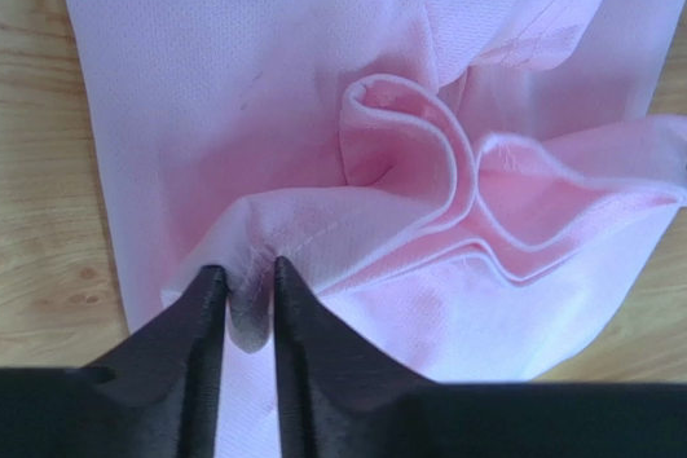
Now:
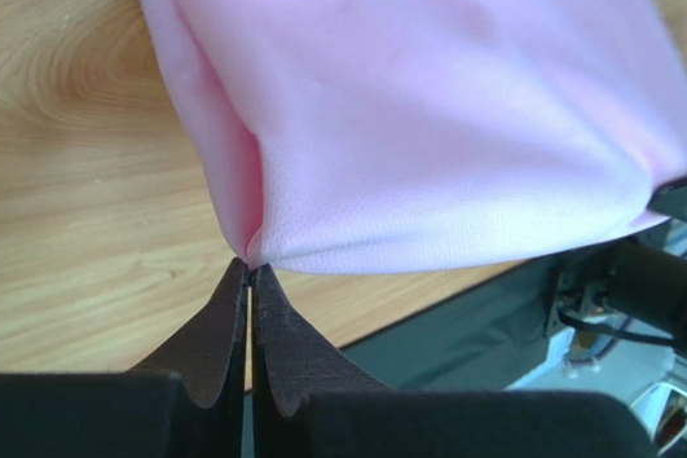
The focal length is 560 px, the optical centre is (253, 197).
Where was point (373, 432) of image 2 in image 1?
on the gripper
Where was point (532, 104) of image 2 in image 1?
out of view
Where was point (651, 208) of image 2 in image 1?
out of view
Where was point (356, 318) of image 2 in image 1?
out of view
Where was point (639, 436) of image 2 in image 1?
on the gripper
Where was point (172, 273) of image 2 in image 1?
out of view
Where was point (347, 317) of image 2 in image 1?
out of view
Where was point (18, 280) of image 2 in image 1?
out of view
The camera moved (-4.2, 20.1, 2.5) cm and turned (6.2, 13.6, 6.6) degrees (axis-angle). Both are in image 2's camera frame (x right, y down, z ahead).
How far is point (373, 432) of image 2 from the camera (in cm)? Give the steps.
In image 1: it moves with the camera, so can't triangulate
Depth ≈ 3.1 cm
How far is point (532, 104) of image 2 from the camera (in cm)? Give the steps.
In image 1: out of view, so can't triangulate
Depth ≈ 20.1 cm
